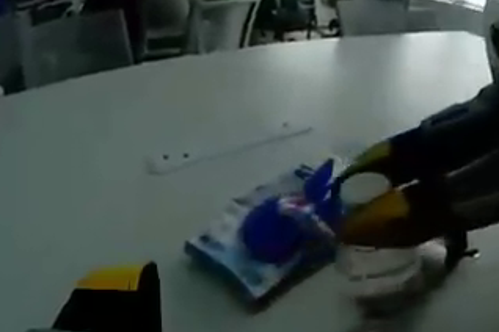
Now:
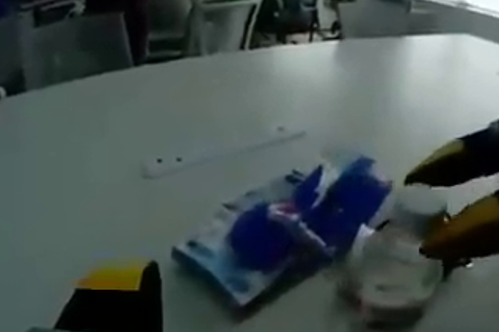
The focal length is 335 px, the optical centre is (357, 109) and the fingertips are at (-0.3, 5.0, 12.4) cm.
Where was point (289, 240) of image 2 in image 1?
[300, 233]
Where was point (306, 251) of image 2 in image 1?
[317, 243]
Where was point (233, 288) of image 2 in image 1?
[247, 281]
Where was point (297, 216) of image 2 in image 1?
[309, 209]
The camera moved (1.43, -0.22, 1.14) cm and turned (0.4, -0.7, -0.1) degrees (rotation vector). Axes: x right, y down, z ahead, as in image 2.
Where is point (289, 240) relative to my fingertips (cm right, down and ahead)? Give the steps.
Match in image 1: (300, 233)
Lens distortion: too large to triangulate
Depth ≈ 34.8 cm
Right of the camera ≈ -7.6 cm
Down from the camera ≈ 14.6 cm
From the fingertips = (right, down, depth) - fingertips = (-7.6, 14.6, 34.8) - (-0.3, 5.0, 12.4) = (-7.3, 9.6, 22.4) cm
Between the fingers? no
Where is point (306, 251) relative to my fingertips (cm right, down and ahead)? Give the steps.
Match in image 1: (317, 243)
Lens distortion: significant, but it mostly cancels in the depth
Without the rotation = (317, 243) rotated by (-0.4, 0.7, 0.1) degrees = (321, 245)
Disparity in x = 321 - 306 = 15 px
Pixels from centre = 321 - 357 = -36 px
Depth = (focal length · move right - pixels from centre · move ahead) / disparity = (335 · 1.43 - (-36) · 1.14) / 15 = (479.05 - (-41.04)) / 15 = 520.09 / 15 = 34.7 cm
Right of the camera ≈ -5.7 cm
Down from the camera ≈ 15.8 cm
From the fingertips = (right, down, depth) - fingertips = (-5.7, 15.8, 34.7) - (-0.3, 5.0, 12.4) = (-5.4, 10.8, 22.3) cm
Between the fingers? no
